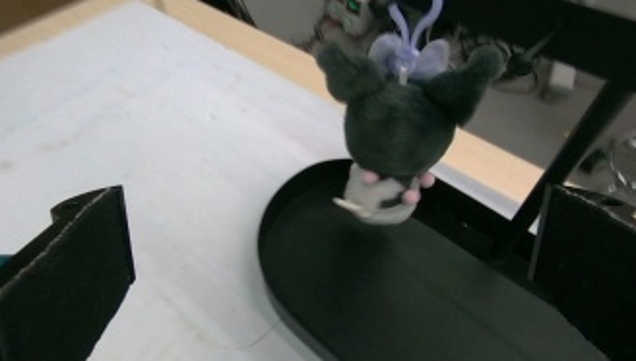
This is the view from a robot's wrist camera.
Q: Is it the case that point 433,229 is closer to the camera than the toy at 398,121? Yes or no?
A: No.
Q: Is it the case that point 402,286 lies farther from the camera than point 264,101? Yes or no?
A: No.
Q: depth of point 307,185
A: The camera sees point 307,185 at a depth of 0.344 meters.
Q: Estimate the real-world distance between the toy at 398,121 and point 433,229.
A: Straight-line distance, the toy at 398,121 to point 433,229: 0.124 meters.
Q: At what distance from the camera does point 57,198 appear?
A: From the viewpoint of this photo, point 57,198 is 0.344 meters away.
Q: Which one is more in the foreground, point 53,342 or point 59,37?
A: Comparing point 53,342 with point 59,37, the nearer to the camera is point 53,342.
